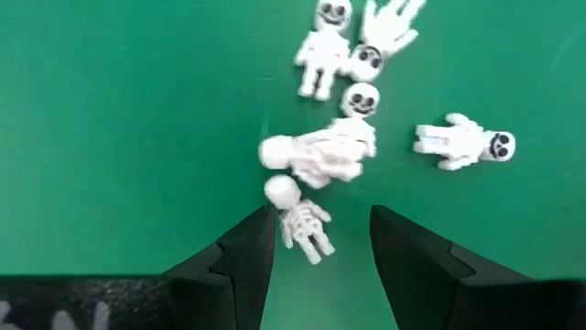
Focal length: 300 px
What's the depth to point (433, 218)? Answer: 119mm.
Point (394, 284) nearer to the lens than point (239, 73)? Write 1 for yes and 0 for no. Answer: 1
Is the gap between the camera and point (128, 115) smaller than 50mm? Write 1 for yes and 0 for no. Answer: 0
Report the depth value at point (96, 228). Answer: 111mm.
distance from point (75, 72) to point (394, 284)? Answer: 126mm.
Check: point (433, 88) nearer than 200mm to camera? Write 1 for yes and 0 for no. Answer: 1
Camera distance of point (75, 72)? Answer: 103mm.
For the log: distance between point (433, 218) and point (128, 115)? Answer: 123mm.
